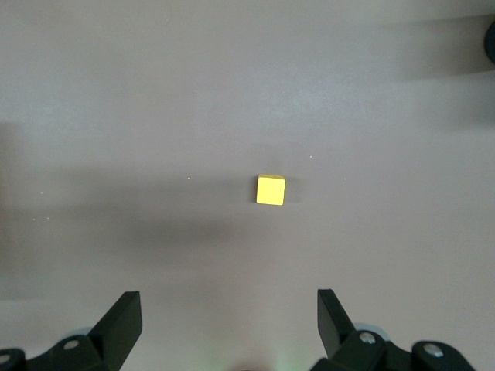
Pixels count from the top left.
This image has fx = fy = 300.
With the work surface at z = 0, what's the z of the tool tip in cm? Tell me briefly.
I'd estimate 44.6 cm.
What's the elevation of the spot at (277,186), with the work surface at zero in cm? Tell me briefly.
It's 4.3 cm up.
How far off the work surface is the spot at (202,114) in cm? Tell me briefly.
Its height is 0.0 cm.
